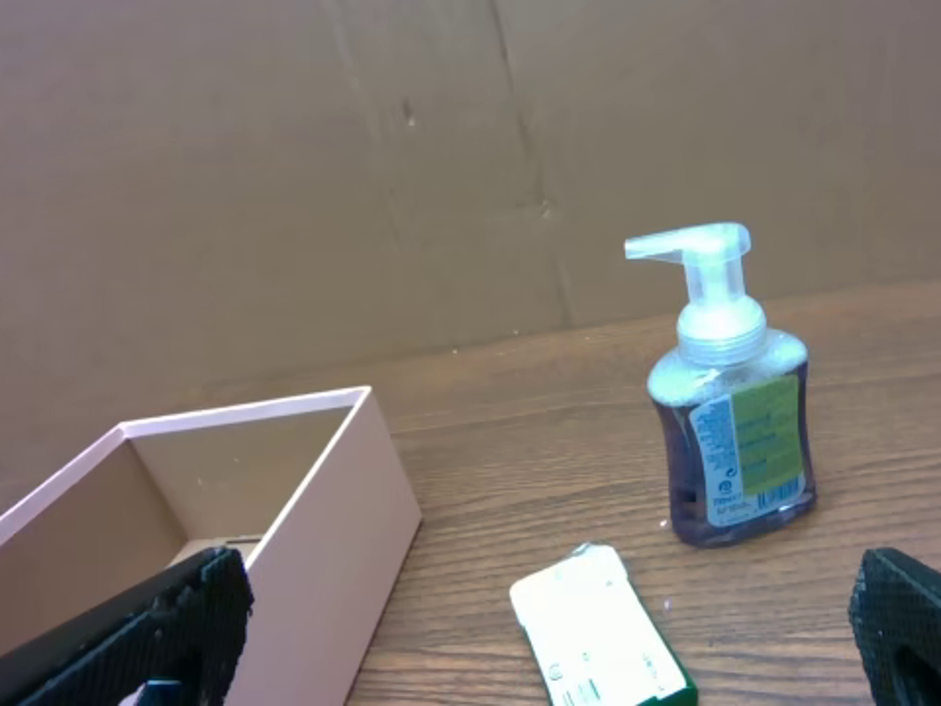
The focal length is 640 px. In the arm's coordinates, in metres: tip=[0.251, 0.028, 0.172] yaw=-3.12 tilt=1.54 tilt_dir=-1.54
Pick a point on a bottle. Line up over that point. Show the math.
Bottle: pixel (728, 381)
Spot straight below the gripper: below the picture
Offset right in the picture ~ 0.068 m
Offset up in the picture ~ 0.199 m
Picture right, in the arm's axes = (cos(yaw), sin(yaw)) = (cos(-3.12), sin(-3.12)) = (-1.000, -0.022)
Picture up, in the arm's axes = (-sin(yaw), cos(yaw)) = (0.022, -1.000)
Move = offset right * picture right + offset up * picture up = 0.068 * (-1.000, -0.022) + 0.199 * (0.022, -1.000) = (-0.064, -0.200) m
Target = tip + move = (0.251, 0.028) + (-0.064, -0.200) = (0.187, -0.172) m
Length of the move = sqrt((-0.064)**2 + (-0.200)**2) = 0.210 m
Lined up already (within 0.02 m)? 0.210 >= 0.02, so no
